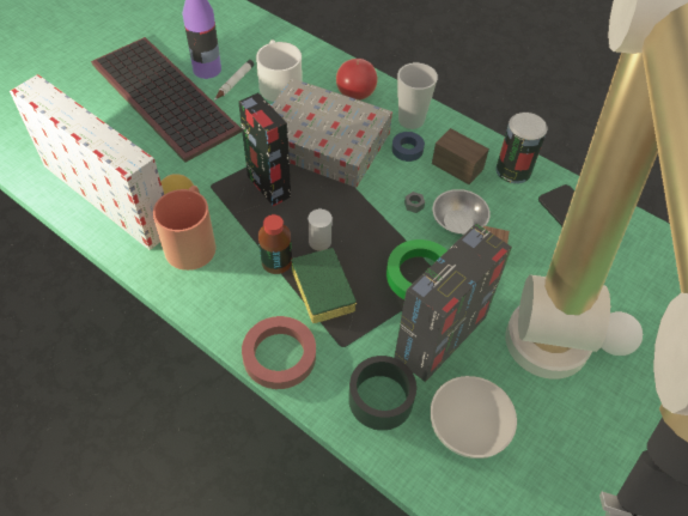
With the bowl at pixel [473, 417] set to zero depth, the surface at [274, 77] sits at 33 cm.
The estimated distance from the sponge at pixel [323, 285] to the bowl at pixel [473, 417] is 30 cm.
The nearer to the camera, of the surface at [669, 135] and the sponge at pixel [323, 285], is the surface at [669, 135].
The range from the camera to the surface at [316, 231] is 116 cm.
Relative to the camera, the surface at [469, 417] sits at a depth of 104 cm.
